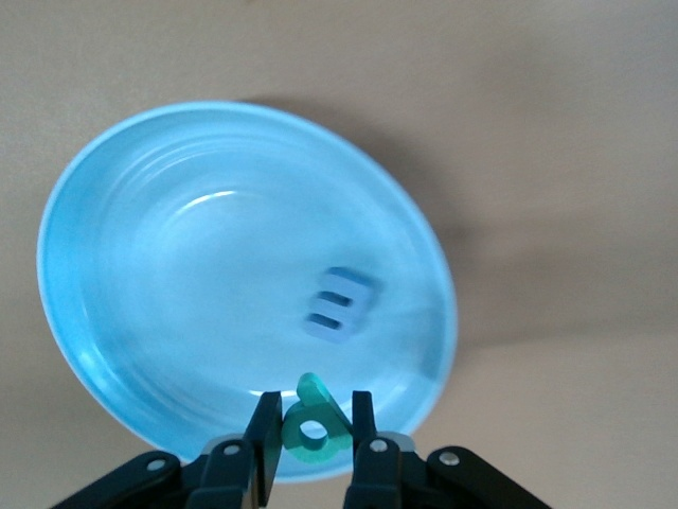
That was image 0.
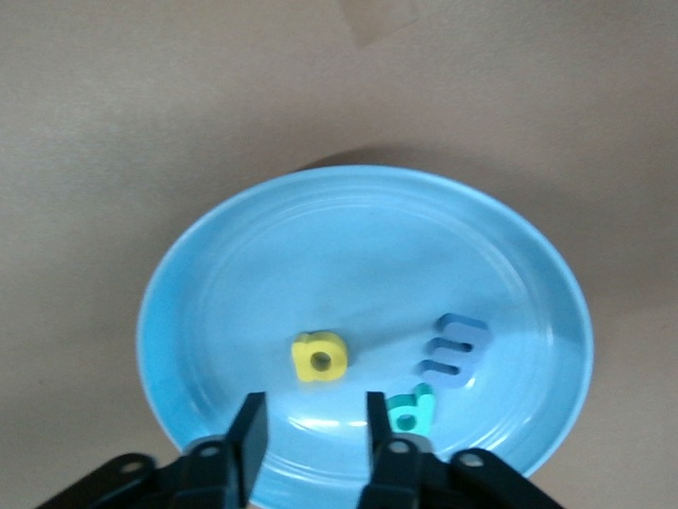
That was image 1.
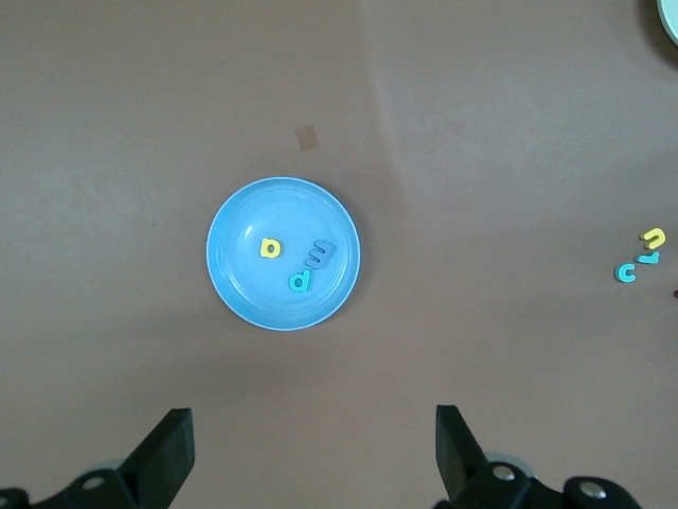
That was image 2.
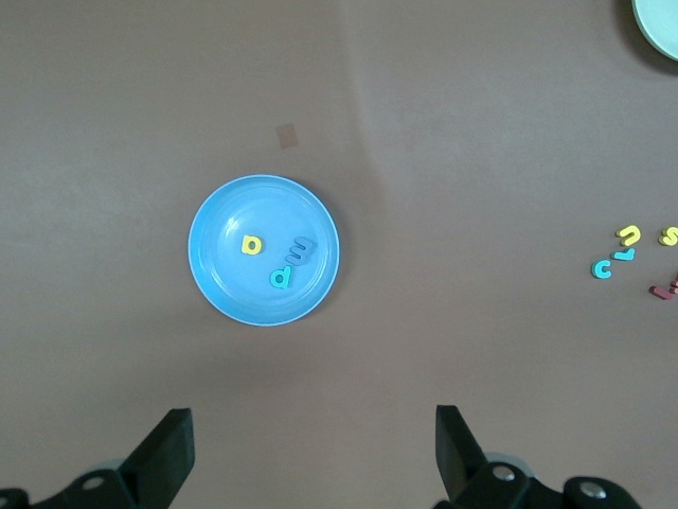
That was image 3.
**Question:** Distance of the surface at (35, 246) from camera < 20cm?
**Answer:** nope

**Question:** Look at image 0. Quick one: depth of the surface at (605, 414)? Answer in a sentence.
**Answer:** That's 21.2cm.

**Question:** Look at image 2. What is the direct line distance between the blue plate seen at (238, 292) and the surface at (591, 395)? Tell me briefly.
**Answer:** Looks like 50.6cm.

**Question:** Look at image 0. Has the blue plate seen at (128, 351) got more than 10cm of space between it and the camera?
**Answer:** yep

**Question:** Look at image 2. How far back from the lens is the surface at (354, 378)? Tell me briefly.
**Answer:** 56.9cm or so.

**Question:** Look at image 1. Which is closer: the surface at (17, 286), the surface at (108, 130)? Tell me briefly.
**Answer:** The surface at (108, 130), I think.

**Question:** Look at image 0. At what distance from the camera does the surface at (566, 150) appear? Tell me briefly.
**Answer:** Around 16.8cm.

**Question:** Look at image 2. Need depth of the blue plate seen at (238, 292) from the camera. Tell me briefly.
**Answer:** Maybe 54.7cm.

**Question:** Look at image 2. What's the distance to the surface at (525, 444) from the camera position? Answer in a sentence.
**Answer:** It's about 57.5cm away.

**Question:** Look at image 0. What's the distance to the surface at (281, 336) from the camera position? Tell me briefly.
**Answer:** 21.3cm from the camera.

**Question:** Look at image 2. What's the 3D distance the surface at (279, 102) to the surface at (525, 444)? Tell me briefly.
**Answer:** roughly 57.8cm

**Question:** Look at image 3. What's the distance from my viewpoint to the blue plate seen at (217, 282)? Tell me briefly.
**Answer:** Depth: 55.4cm.

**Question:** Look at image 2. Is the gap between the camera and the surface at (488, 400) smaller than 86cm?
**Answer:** yep

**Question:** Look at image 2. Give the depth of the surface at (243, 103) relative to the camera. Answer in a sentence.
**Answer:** That's 53.1cm.

